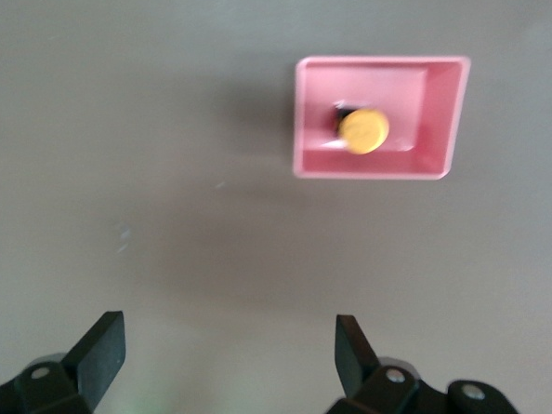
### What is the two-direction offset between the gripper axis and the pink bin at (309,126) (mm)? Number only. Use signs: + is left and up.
(-72, 105)

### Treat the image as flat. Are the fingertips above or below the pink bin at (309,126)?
below

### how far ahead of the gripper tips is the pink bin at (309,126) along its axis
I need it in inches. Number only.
9.8

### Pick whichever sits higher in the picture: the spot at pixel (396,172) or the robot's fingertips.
the spot at pixel (396,172)

